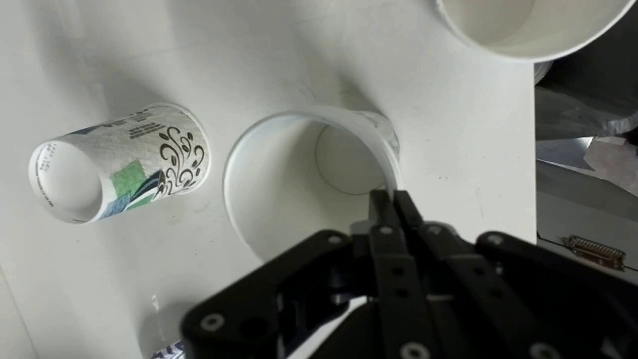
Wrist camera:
Prompt: If the top cup @ (541, 23) is going to bump into the paper cup @ (129, 161) by moving sideways, it has to move which way in the picture, left or right?
Response: left

Prompt: If the paper cup @ (129, 161) were pushed to the left in the image, would it end up nearer the photo's centre?
Response: no

